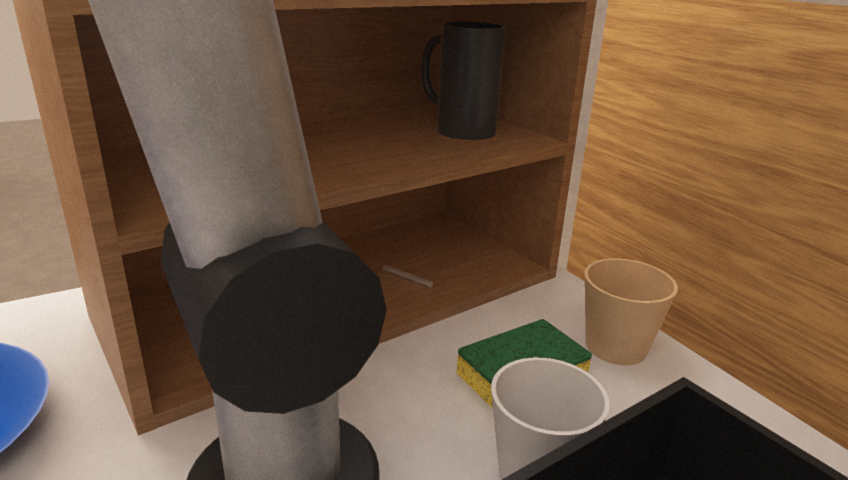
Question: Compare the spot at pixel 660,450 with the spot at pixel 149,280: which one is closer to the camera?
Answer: The spot at pixel 660,450.

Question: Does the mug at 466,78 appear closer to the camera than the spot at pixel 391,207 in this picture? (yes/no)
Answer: Yes.

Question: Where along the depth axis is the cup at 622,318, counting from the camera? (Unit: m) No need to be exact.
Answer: Around 0.55 meters.

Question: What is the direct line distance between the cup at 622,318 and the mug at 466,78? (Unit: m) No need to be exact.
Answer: Around 0.28 meters.

